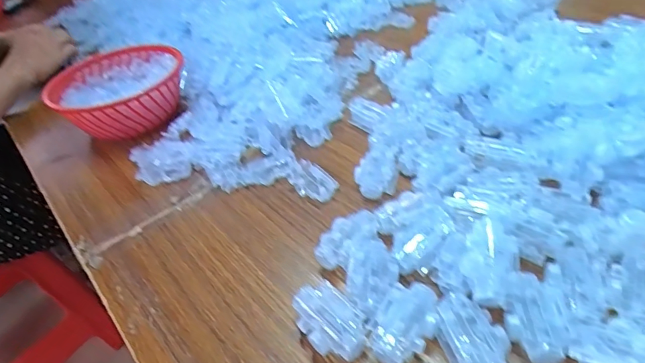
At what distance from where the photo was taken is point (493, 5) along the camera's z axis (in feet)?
2.446

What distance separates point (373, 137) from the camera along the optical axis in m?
0.554

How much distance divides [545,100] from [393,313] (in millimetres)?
317

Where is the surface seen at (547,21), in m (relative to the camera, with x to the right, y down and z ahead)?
(0.324, -0.230, 0.660)

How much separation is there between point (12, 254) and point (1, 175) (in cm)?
16.1

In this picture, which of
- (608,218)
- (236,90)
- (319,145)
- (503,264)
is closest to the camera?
(503,264)

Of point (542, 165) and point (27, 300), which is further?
point (27, 300)

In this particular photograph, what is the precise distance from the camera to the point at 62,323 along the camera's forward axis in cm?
106.5

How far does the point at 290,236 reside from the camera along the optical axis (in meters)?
0.493

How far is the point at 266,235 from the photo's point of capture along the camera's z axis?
496 mm

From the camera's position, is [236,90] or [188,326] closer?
[188,326]

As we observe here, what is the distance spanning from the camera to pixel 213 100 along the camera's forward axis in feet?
2.215

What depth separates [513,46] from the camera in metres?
0.618

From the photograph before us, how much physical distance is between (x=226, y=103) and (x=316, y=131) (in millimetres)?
148

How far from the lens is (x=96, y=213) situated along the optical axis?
0.551m

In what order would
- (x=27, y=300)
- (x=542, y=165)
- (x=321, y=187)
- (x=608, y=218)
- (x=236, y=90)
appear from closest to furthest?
(x=608, y=218), (x=542, y=165), (x=321, y=187), (x=236, y=90), (x=27, y=300)

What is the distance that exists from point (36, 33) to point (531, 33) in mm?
838

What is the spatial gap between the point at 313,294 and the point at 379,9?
63.6 centimetres

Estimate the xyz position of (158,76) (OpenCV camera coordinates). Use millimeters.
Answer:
(-244, -157, 677)

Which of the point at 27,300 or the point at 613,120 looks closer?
the point at 613,120

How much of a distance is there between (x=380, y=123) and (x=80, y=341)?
95.5cm

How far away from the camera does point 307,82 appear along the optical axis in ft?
2.158

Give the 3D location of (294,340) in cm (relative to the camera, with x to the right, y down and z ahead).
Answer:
(-2.5, 13.8, 39.3)
